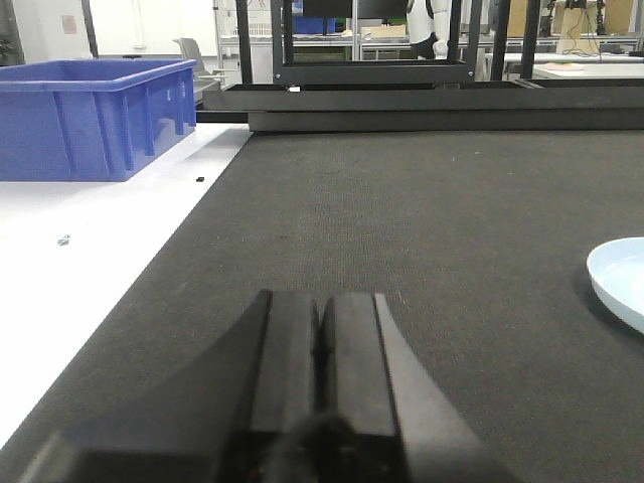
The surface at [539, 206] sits 24 inches from the camera.
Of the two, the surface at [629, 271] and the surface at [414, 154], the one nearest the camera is the surface at [629, 271].
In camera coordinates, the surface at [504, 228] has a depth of 21 inches.
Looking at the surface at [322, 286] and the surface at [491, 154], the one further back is the surface at [491, 154].
